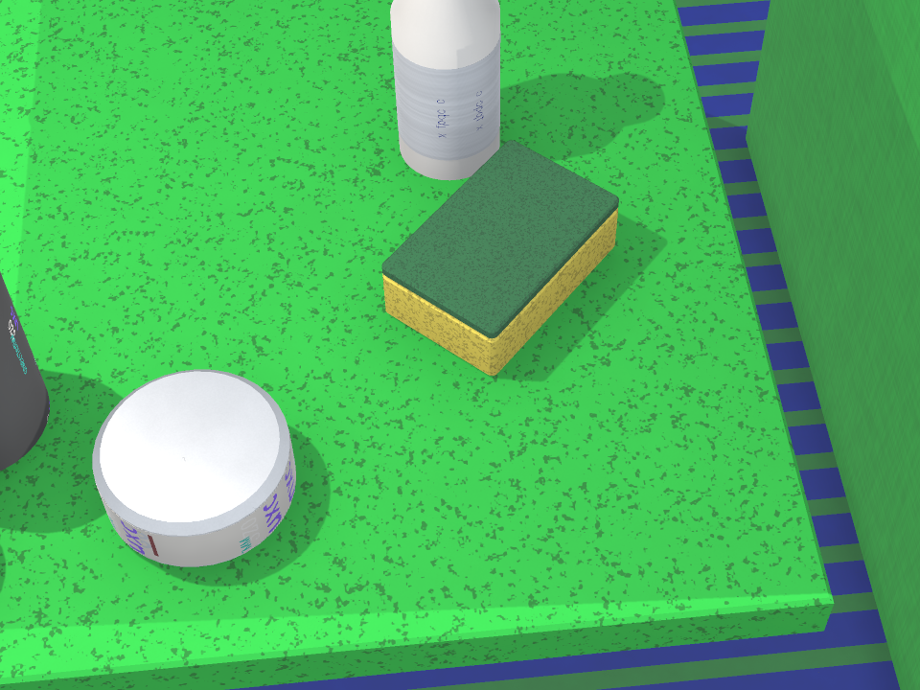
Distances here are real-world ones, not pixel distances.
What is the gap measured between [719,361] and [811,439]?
0.84 metres

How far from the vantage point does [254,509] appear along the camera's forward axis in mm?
670

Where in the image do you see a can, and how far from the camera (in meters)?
[195, 468], 0.678 meters

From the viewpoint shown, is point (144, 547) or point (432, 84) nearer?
point (144, 547)

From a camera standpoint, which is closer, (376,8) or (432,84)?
(432,84)

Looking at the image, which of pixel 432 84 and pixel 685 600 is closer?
pixel 685 600

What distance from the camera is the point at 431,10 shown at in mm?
740

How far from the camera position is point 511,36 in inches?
34.74

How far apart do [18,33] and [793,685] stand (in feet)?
2.90

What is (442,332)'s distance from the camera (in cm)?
74.5

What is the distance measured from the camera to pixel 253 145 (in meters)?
0.84

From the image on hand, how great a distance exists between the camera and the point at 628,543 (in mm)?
692

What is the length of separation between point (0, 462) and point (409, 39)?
0.27 m

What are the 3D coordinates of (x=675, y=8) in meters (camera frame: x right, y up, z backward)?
(0.120, 0.189, -0.894)

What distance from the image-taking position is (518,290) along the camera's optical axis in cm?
73.0

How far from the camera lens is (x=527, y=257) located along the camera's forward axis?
74.2 cm

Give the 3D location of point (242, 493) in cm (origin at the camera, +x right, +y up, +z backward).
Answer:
(-9.1, -6.2, -67.0)

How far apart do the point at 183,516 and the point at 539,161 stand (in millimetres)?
249
